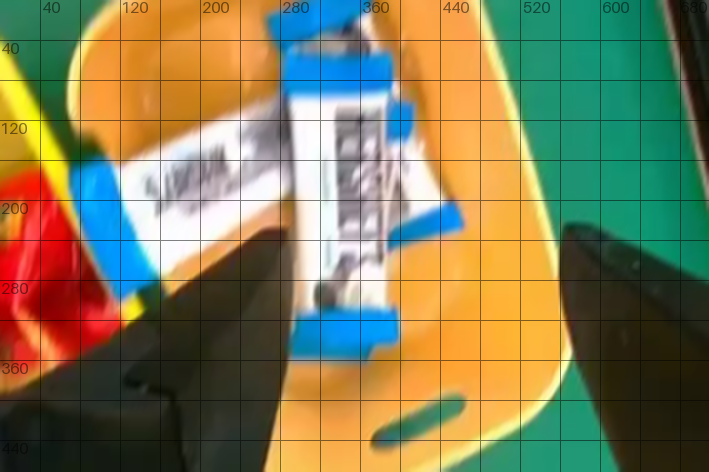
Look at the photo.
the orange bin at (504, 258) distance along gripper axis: 3.9 inches
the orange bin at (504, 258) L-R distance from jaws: 1.4 inches to the right
